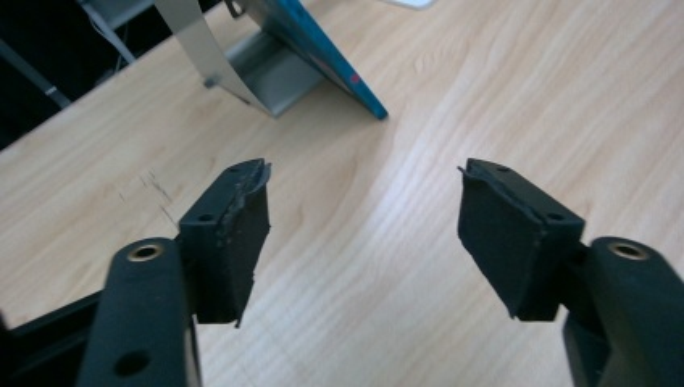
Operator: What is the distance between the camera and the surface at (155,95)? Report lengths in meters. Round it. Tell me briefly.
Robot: The distance from the camera to the surface at (155,95) is 0.37 meters.
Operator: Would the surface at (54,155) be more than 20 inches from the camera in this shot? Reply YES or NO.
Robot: NO
